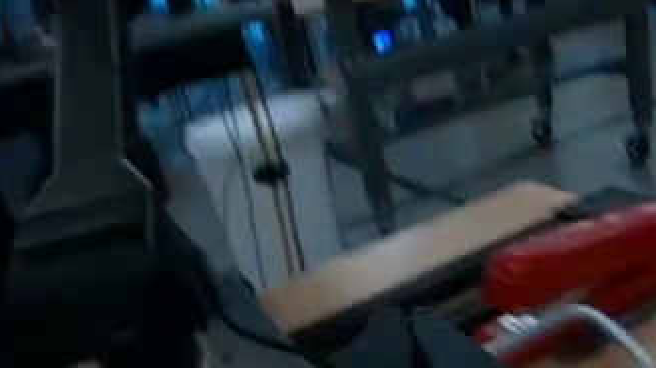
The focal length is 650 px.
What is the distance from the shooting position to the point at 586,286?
0.391 meters

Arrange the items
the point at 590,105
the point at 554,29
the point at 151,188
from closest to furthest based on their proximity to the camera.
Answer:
the point at 151,188 < the point at 554,29 < the point at 590,105

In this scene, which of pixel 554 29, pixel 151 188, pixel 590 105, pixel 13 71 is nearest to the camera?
pixel 151 188

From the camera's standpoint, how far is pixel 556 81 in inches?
102.83

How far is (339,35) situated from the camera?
2.055 meters

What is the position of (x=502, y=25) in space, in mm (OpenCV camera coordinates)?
(613, -557, 2316)

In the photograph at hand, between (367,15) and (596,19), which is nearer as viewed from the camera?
(367,15)

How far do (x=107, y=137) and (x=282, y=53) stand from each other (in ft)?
6.925

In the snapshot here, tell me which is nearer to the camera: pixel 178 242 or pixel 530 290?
pixel 178 242

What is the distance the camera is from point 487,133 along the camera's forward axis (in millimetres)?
3359

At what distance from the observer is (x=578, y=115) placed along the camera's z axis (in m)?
3.300

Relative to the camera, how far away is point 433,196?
2.749 metres

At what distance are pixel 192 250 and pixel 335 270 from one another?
221 millimetres

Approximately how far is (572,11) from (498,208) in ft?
6.649

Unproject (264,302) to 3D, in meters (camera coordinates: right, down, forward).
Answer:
(-0.050, 0.095, 0.517)

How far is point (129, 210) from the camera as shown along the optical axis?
317mm

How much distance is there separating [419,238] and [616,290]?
0.203 metres

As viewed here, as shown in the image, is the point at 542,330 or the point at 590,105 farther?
the point at 590,105

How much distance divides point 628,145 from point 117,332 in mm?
2780

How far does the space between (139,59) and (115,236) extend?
1.445 ft

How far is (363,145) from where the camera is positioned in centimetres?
216.1

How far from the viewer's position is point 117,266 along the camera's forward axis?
306mm

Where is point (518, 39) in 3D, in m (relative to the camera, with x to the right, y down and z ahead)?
(0.674, -0.511, 2.326)
